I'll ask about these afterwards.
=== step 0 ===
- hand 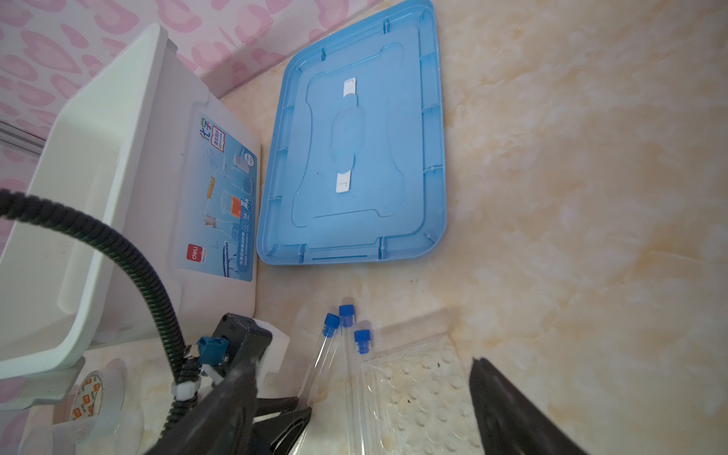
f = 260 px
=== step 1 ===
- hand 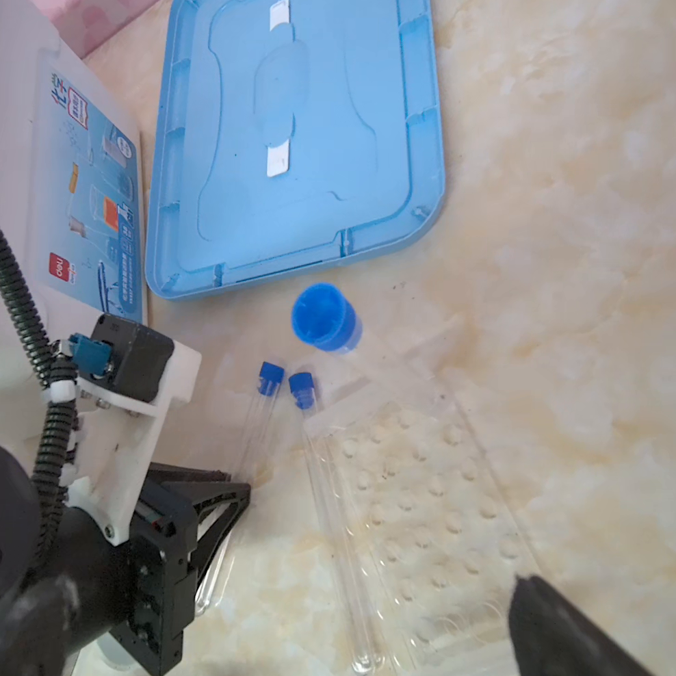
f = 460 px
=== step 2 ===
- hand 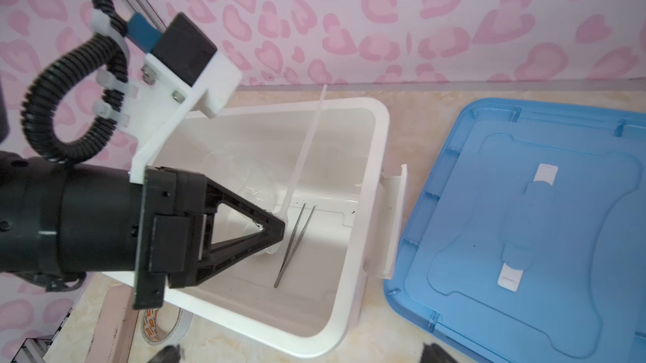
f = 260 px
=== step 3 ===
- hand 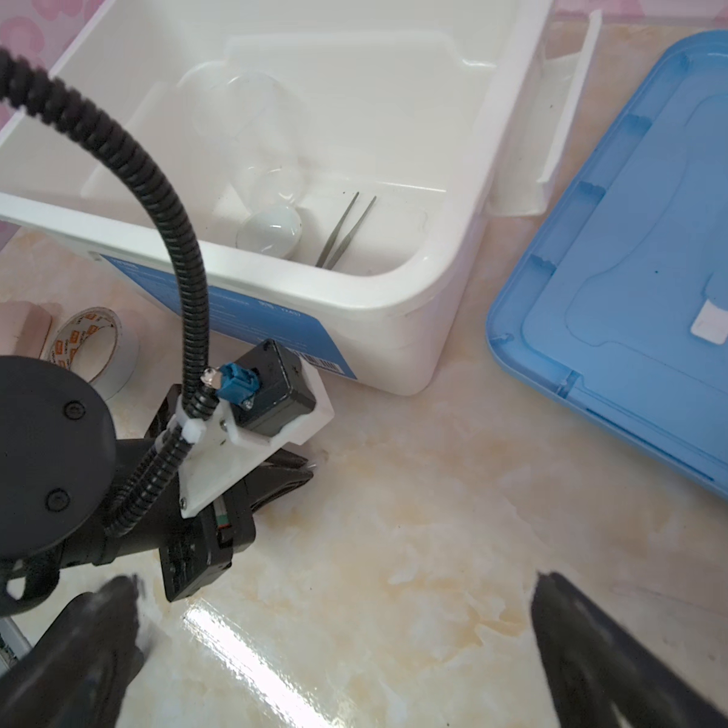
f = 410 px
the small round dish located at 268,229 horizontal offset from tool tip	6 centimetres left.
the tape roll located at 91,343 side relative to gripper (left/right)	Left.
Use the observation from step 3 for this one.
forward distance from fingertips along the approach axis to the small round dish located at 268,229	34 centimetres.
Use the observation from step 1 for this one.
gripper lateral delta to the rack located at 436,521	8 centimetres right.
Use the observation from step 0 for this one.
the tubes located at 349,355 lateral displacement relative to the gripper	1 centimetre left.
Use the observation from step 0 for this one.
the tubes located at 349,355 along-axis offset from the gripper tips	12 centimetres.
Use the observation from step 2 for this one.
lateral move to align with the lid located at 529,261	27 centimetres right.
